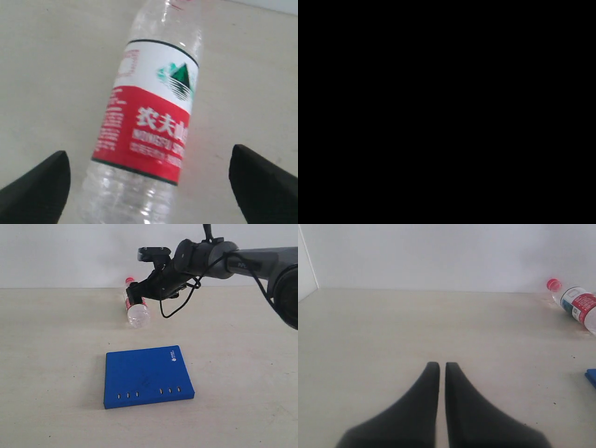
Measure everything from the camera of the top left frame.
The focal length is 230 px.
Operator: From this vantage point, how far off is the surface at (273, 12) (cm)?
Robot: 22.0 centimetres
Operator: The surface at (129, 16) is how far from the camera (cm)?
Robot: 25.3 centimetres
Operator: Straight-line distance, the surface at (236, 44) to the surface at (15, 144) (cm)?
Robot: 23.3 centimetres
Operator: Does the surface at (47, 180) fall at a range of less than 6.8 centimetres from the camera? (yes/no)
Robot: no
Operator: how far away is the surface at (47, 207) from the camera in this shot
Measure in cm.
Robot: 8.0 centimetres
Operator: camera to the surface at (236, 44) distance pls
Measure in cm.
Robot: 21.7 centimetres
